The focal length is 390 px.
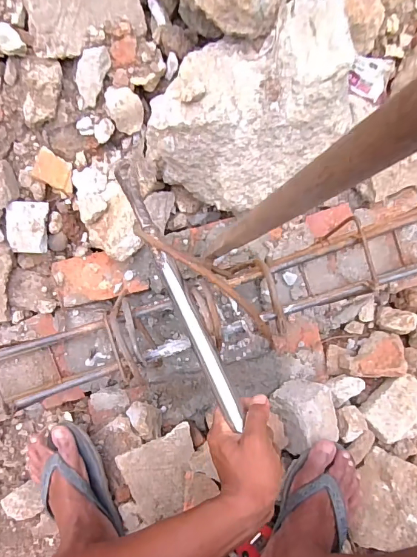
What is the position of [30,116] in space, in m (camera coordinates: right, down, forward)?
(-0.245, -0.210, 0.560)

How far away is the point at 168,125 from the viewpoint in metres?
0.556

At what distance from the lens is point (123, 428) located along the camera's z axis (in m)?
0.593

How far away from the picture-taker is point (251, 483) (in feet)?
1.201

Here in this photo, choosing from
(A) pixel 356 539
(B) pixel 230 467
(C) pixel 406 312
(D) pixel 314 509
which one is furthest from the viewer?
(C) pixel 406 312

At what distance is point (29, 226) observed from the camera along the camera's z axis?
1.944 feet

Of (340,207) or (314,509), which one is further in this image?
(340,207)

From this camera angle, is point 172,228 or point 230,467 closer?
point 230,467

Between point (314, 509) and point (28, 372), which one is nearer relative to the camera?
point (314, 509)

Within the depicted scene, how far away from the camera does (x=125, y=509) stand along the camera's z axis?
562 mm

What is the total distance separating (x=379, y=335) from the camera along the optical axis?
679mm

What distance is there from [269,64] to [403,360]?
1.509 feet

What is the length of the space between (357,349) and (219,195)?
342 millimetres

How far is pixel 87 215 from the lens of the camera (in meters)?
0.595

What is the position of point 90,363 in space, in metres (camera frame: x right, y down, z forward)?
(-0.201, 0.146, 0.632)

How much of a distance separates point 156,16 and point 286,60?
18.8cm

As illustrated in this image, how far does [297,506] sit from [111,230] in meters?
0.479

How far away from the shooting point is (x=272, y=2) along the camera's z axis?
0.512 metres

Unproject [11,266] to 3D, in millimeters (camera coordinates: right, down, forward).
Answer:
(-303, -15, 588)

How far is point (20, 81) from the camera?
0.542m

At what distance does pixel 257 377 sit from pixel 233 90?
0.403 meters

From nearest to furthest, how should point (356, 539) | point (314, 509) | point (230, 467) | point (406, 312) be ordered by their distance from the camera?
point (230, 467) < point (314, 509) < point (356, 539) < point (406, 312)

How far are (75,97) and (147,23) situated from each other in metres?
0.130
